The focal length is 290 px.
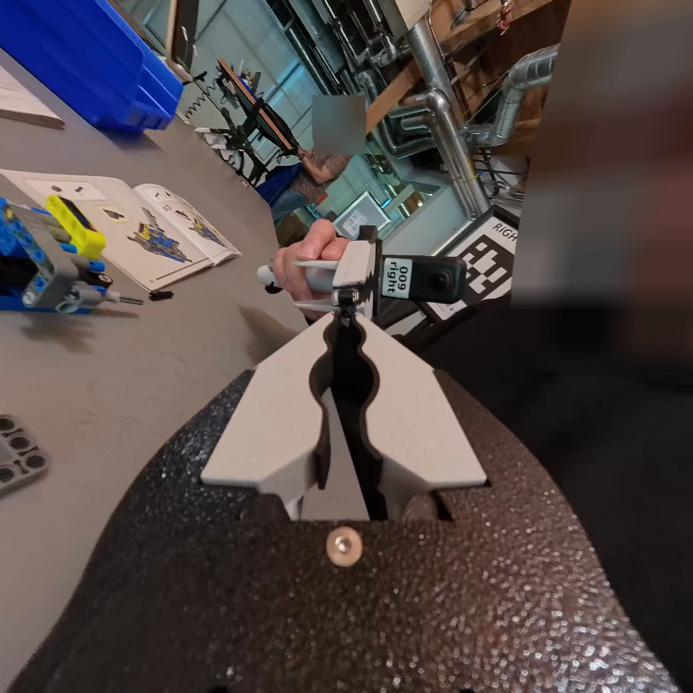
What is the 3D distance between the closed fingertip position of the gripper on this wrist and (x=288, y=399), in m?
0.076

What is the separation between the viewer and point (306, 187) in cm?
292.6

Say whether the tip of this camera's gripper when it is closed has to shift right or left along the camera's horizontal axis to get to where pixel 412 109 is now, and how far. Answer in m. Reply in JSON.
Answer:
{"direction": "right", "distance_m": 0.753}

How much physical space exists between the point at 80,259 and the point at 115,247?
0.113 meters

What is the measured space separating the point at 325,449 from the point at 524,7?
3643mm

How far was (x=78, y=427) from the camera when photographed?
119 millimetres

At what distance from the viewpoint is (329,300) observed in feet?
0.743

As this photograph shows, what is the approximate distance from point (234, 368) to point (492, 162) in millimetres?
4473

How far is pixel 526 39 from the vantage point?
2673mm

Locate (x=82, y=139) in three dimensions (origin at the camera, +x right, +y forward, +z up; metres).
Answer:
(-0.268, 0.296, 0.210)

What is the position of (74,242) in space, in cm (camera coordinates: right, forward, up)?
(-12.2, 13.0, 4.7)

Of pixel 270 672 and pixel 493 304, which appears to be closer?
pixel 270 672

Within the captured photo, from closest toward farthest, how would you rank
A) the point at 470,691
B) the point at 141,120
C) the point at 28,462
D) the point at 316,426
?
the point at 470,691 < the point at 316,426 < the point at 28,462 < the point at 141,120

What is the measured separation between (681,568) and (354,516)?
0.208 meters

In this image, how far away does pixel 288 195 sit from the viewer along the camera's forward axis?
114.03 inches

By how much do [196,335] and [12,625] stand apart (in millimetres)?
170

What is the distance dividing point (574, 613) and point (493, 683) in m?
0.016

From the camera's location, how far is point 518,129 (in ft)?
9.954

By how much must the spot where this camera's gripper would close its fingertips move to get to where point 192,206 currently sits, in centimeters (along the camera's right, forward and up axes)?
(-22.4, 27.0, 18.9)

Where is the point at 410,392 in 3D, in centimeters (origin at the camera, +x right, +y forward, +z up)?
(1.9, 8.8, -1.4)

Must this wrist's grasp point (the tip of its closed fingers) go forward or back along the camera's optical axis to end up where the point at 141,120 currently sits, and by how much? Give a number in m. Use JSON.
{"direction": "forward", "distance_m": 0.233}

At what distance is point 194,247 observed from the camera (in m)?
0.315

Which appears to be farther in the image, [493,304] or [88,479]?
[493,304]

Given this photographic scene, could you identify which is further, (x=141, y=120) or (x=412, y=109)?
(x=412, y=109)

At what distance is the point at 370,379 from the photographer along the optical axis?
3.99 inches

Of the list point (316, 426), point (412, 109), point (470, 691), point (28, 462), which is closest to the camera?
point (470, 691)

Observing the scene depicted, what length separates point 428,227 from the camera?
4.034 metres
